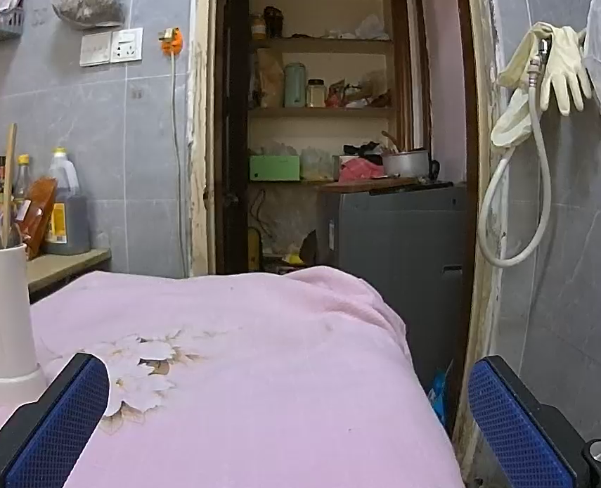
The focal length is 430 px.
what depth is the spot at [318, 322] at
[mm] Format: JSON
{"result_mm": 498}
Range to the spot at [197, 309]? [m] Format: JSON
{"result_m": 0.550}
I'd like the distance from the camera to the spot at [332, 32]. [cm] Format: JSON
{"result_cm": 215.8}
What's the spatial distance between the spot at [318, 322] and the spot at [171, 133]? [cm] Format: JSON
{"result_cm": 66.0}
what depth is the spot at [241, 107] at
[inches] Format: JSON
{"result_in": 71.0}
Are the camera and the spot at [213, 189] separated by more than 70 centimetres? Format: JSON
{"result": true}
